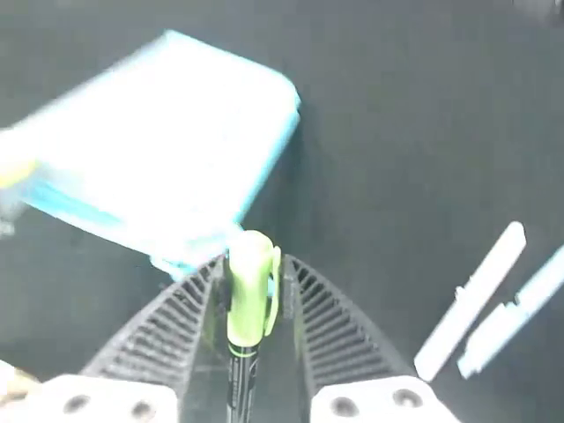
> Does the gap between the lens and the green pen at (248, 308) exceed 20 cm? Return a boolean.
False
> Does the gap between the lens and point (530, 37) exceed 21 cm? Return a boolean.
True
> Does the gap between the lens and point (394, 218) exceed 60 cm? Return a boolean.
False
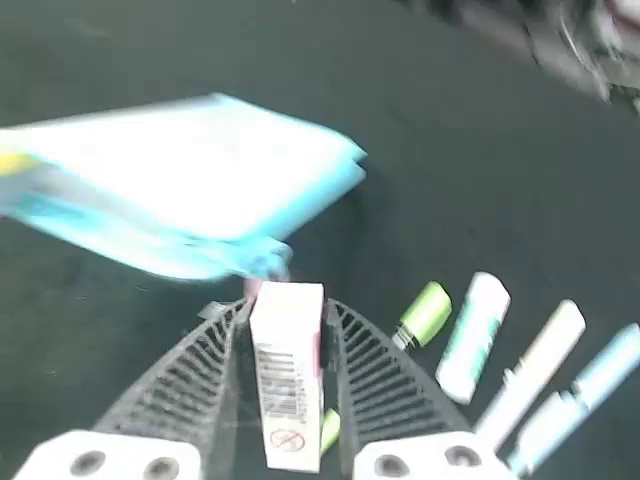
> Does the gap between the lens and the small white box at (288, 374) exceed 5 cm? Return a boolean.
True
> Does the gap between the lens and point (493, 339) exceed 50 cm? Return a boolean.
False
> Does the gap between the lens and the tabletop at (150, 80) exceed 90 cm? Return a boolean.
False
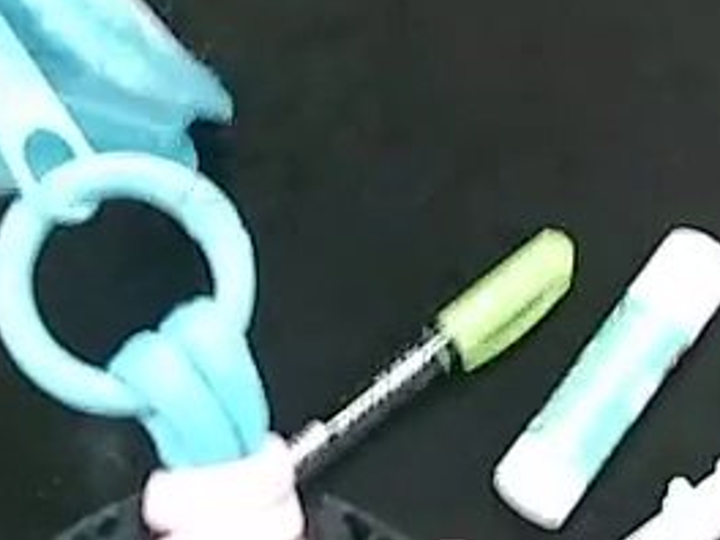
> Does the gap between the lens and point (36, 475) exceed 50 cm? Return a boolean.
False
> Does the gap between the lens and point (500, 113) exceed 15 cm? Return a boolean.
True
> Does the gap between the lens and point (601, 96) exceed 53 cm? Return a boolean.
False
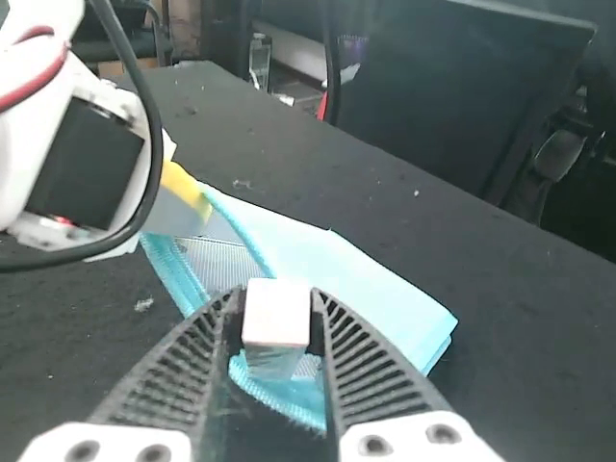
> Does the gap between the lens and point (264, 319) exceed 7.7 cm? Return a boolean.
True
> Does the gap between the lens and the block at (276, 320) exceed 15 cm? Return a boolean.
False
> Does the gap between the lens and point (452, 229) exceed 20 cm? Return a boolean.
True
